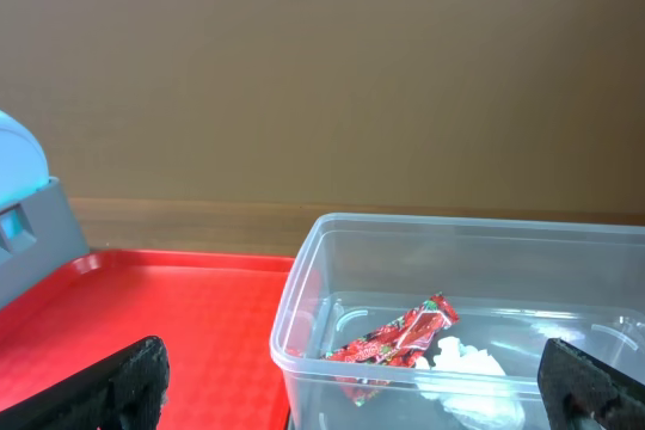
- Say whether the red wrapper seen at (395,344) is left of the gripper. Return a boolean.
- false
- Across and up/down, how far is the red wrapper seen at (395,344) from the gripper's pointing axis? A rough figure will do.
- 0.03m right, 0.16m down
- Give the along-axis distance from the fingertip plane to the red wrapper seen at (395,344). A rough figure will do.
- 0.18m
